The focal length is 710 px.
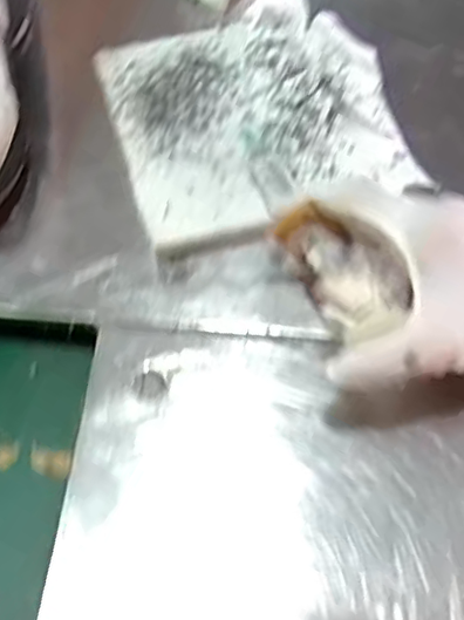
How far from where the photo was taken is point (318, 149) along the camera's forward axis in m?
0.431

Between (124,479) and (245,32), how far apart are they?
0.968 feet

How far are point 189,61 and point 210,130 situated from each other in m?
0.057

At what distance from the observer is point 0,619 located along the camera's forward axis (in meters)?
0.348

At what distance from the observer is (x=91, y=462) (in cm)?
35.8

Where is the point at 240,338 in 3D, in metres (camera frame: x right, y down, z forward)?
(0.004, 0.016, 0.393)

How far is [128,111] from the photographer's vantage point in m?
0.449

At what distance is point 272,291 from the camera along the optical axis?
0.404 m

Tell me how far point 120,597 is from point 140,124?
0.278 meters

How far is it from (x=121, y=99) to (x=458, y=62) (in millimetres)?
217

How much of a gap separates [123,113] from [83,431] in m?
0.204

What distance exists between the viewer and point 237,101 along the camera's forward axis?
1.486 ft

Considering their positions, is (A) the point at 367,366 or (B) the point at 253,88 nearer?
(A) the point at 367,366

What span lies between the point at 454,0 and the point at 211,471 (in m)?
0.351

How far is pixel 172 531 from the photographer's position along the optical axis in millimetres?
351

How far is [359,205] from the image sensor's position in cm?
34.7

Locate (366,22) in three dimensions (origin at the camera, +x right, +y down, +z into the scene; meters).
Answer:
(0.084, -0.182, 0.483)

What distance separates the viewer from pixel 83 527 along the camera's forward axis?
34.4cm

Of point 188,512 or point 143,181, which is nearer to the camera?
point 188,512

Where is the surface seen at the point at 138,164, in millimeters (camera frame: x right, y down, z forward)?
(-57, -86, 432)

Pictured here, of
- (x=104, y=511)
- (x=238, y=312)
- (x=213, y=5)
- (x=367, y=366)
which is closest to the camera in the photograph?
(x=367, y=366)

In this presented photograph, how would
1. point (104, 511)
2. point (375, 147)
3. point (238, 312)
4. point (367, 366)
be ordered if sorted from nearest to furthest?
point (367, 366) → point (104, 511) → point (238, 312) → point (375, 147)

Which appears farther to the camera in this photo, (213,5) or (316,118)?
(213,5)
